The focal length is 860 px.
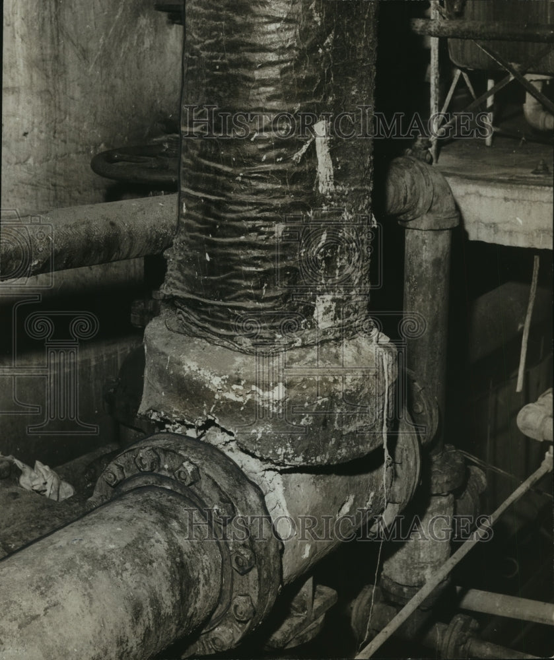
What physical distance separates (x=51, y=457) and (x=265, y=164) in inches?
76.1

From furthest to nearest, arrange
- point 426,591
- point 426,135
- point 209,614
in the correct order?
point 426,135 → point 426,591 → point 209,614

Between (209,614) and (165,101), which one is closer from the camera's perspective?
(209,614)

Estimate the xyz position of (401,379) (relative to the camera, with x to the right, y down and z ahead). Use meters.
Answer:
(0.38, 0.15, 2.62)

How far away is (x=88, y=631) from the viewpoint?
5.23 ft

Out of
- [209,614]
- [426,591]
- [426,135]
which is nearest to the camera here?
[209,614]

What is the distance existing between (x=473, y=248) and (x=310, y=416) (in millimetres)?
2698

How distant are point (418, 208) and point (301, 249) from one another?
119 centimetres

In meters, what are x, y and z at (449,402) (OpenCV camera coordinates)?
(0.99, 0.41, 4.90)

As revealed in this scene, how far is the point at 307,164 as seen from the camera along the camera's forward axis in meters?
1.94

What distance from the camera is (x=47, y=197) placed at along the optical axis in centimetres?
315

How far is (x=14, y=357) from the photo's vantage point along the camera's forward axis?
315cm

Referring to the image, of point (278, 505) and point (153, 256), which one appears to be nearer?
point (278, 505)

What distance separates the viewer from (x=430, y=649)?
355cm

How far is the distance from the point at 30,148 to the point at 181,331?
1286 millimetres

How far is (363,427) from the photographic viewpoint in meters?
2.14

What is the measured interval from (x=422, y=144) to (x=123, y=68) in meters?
1.27

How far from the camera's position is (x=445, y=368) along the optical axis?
3.41m

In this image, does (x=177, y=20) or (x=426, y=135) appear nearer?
(x=177, y=20)

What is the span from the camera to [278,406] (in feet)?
6.63

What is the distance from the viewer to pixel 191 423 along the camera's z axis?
2.11m

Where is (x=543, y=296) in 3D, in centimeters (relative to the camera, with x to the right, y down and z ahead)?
(169, -21, 543)

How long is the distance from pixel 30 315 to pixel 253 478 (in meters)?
1.41
